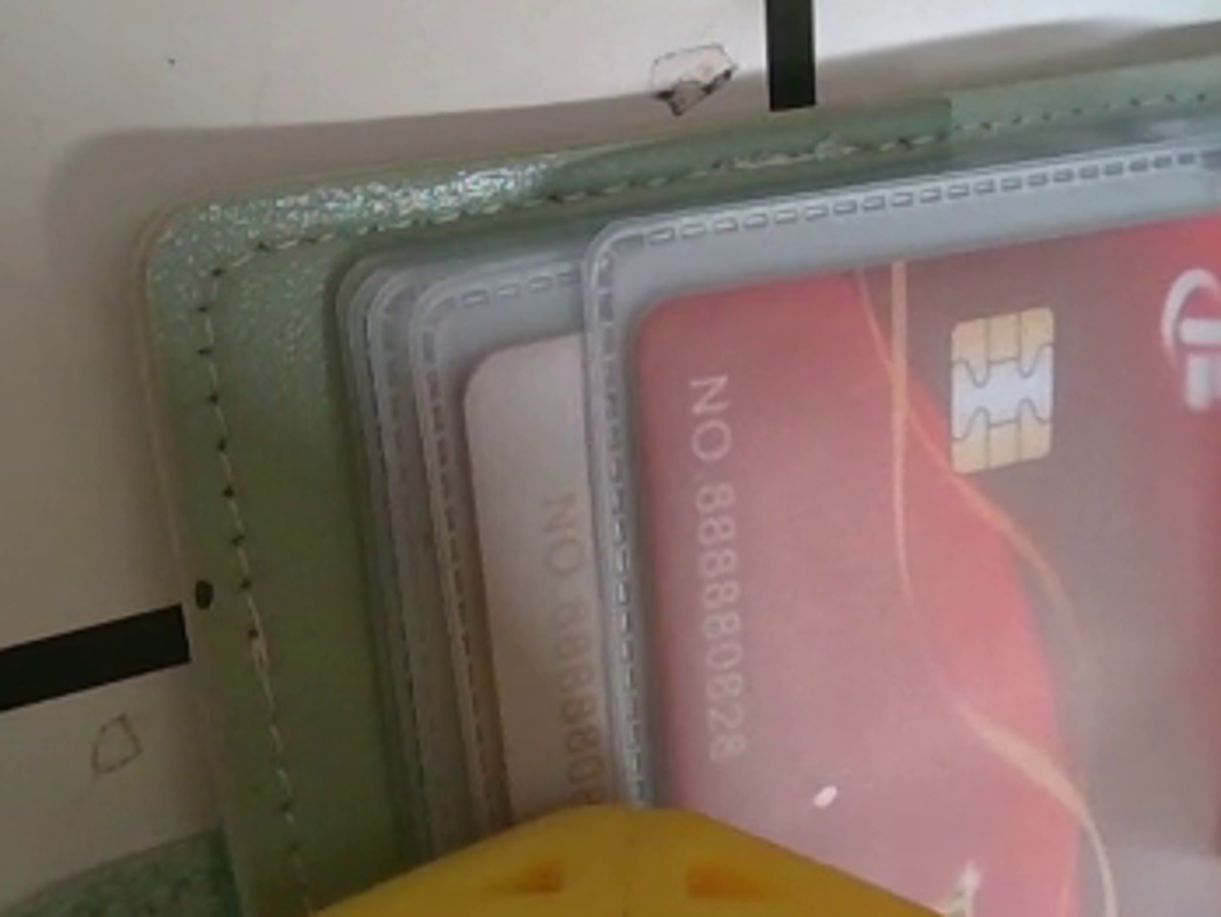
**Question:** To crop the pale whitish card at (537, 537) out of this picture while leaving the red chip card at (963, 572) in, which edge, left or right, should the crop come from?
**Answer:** Left

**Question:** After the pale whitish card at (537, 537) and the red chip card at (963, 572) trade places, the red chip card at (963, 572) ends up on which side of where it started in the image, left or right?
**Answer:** Left

